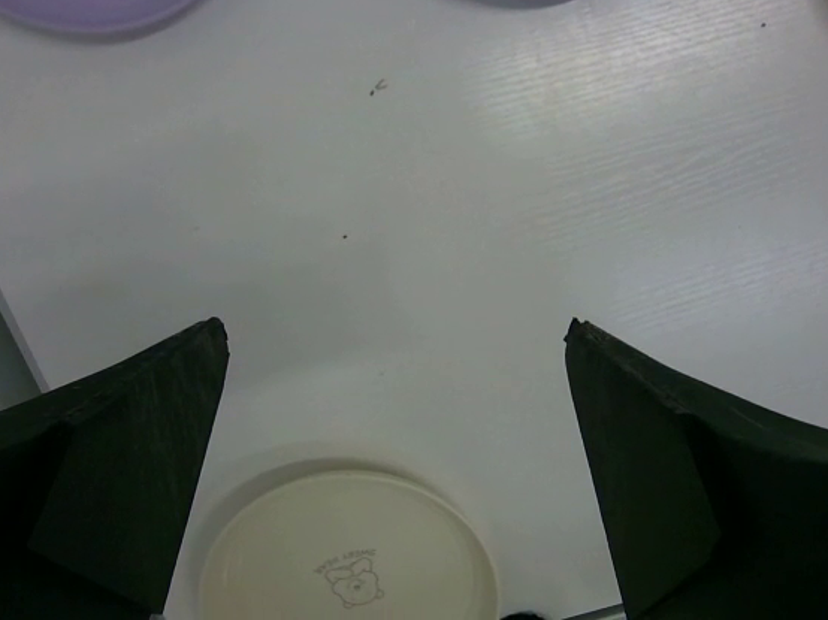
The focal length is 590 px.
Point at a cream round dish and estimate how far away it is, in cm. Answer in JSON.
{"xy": [348, 550], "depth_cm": 39.7}
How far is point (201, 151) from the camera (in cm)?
33.4
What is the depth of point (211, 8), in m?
0.316
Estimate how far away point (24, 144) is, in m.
0.330
